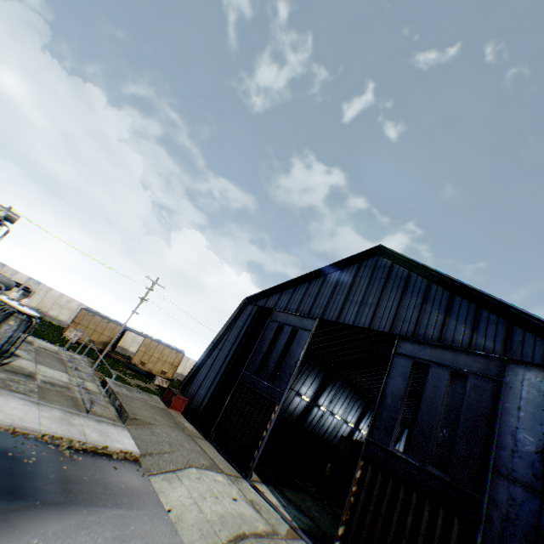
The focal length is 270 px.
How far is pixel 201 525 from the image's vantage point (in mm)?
10102

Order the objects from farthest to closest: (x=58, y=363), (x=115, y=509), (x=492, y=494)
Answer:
(x=58, y=363)
(x=492, y=494)
(x=115, y=509)

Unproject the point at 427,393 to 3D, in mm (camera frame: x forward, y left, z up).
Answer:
(12742, -7267, -5714)

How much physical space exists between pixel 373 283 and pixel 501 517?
1190cm

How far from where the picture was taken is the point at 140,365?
31.8m

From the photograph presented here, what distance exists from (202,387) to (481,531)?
61.5 feet

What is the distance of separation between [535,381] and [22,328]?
24.4 m

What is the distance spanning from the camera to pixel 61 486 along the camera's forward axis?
28.7ft

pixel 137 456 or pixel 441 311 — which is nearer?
pixel 137 456

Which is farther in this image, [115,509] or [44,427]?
[44,427]

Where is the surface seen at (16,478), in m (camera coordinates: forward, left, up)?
(8.13, 7.64, -6.16)

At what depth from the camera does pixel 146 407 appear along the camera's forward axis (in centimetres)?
1881

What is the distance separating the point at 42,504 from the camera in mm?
7727

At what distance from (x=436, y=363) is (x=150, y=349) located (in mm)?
30070

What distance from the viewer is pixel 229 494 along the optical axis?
41.5 feet

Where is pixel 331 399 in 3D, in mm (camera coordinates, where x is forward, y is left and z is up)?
(37438, -8131, -17490)

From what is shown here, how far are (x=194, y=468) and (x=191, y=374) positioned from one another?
461 inches

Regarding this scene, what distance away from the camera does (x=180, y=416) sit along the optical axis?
21.1m

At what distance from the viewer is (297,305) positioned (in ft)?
70.9

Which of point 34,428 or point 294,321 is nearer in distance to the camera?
point 34,428

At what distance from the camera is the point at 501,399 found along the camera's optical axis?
440 inches

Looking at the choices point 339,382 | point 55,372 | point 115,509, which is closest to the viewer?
point 115,509

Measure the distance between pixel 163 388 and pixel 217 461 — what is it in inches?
731
